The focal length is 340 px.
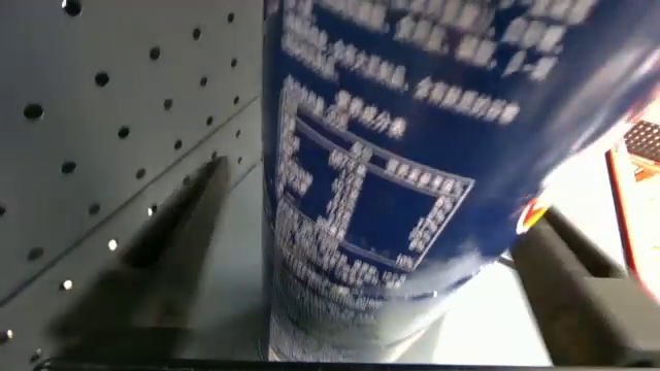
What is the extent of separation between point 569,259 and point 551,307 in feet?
0.046

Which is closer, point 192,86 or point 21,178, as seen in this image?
point 21,178

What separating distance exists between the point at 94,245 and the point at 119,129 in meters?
0.053

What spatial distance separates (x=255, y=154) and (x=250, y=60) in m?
0.074

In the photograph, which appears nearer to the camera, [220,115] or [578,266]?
[578,266]

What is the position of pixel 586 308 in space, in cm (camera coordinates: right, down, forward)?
(5.9, 2.7, 7.7)

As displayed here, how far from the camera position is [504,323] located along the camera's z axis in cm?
18.1

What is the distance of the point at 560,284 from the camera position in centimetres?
8.6

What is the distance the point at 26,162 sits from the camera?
10.5cm

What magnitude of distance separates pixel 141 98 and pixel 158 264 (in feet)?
0.269

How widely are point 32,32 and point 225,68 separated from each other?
0.091 meters

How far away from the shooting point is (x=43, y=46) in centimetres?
9.5

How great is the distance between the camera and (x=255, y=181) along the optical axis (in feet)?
0.806

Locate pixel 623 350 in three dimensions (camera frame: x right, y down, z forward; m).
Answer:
(0.059, 0.032, 0.068)

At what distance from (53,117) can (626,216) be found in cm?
36.2

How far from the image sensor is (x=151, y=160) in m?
0.155

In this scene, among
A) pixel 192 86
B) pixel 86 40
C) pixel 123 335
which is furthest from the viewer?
pixel 192 86

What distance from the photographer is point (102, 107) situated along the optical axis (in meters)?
0.119

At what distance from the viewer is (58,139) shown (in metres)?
0.110

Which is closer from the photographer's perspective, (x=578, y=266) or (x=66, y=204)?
(x=578, y=266)

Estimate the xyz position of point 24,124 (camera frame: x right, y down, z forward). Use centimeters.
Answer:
(-9.0, -2.0, 9.9)

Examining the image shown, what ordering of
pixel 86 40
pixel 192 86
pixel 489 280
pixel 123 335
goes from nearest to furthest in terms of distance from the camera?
pixel 123 335
pixel 86 40
pixel 192 86
pixel 489 280

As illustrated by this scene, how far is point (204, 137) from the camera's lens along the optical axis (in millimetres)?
186
